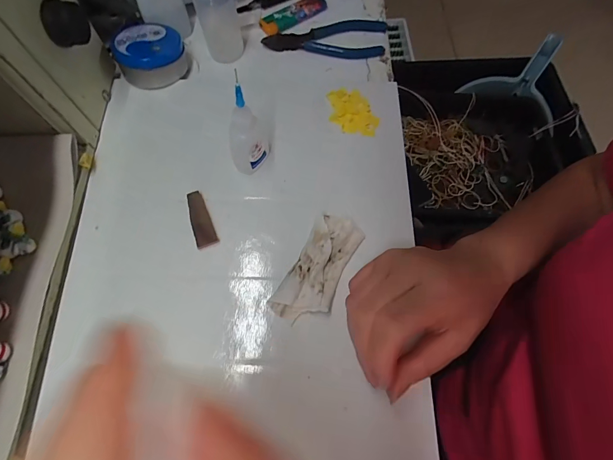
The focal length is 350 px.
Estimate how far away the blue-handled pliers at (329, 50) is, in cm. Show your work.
Edge pixels: (266, 47), (384, 47)
Actual size parallel to the image plane ≈ 12.5 cm
Size in pixels = 384 - 266 = 118 px
Distance = focal length · actual size / size in pixels = 350 · 12.5 / 118 = 37.1 cm
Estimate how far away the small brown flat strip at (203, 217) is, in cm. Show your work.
Edge pixels: (189, 192), (209, 246)
Actual size parallel to the image plane ≈ 4.7 cm
Size in pixels = √((209 - 189)² + (246 - 192)²) = 58 px
Distance = focal length · actual size / size in pixels = 350 · 4.7 / 58 = 28.4 cm
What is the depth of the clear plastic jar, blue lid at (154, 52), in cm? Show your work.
Edge pixels: (112, 56), (188, 56)
Actual size parallel to the image plane ≈ 7.4 cm
Size in pixels = 188 - 112 = 76 px
Distance = focal length · actual size / size in pixels = 350 · 7.4 / 76 = 34.1 cm
